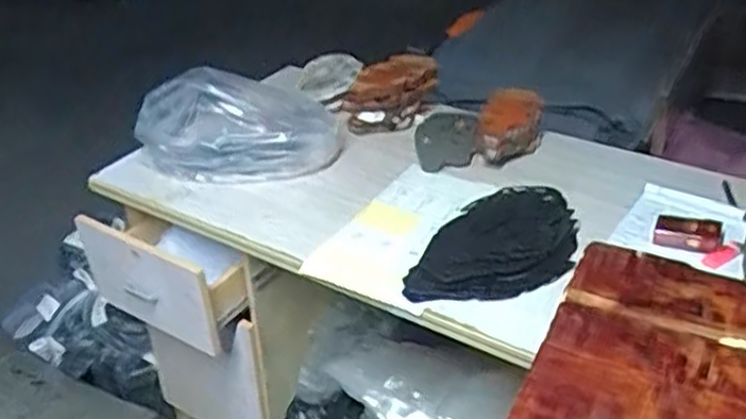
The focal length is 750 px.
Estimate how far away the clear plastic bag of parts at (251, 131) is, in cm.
135.6
